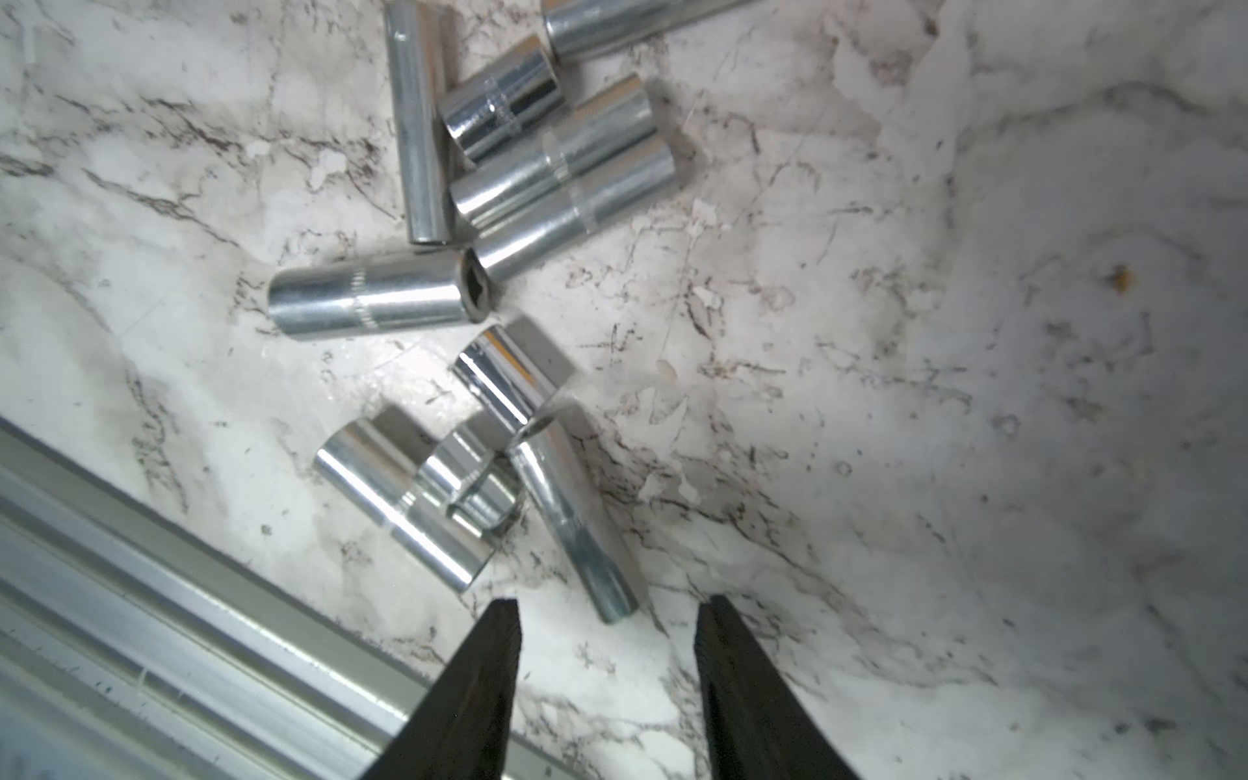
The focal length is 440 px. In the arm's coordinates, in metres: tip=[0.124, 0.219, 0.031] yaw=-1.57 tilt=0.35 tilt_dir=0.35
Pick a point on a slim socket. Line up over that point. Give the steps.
Slim socket: pixel (573, 520)
Spot straight below the gripper: (619, 591)
Gap right in the image ≈ -0.011 m
Gap up in the image ≈ 0.017 m
Image right, in the arm's axes = (cos(yaw), sin(yaw)) = (cos(-1.57), sin(-1.57)) = (0.001, -1.000)
Image up, in the arm's axes = (-sin(yaw), cos(yaw)) = (1.000, 0.001)
Move = gap right · image right + gap up · image up = -0.011 · (0.001, -1.000) + 0.017 · (1.000, 0.001) = (0.017, 0.011) m
Goal = tip + move = (0.124, 0.219) + (0.017, 0.011) = (0.141, 0.230) m
Distance to move = √(0.017² + 0.011²) = 0.02025 m
Already lined up (within 0.02 m)? 0.02025 ≥ 0.02, so no
